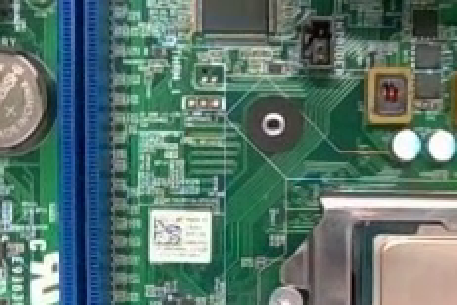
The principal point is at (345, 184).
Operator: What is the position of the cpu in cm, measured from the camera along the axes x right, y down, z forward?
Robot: (2.2, 2.5, 16.3)
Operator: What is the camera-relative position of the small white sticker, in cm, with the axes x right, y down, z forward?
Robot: (-3.5, 1.0, 16.6)
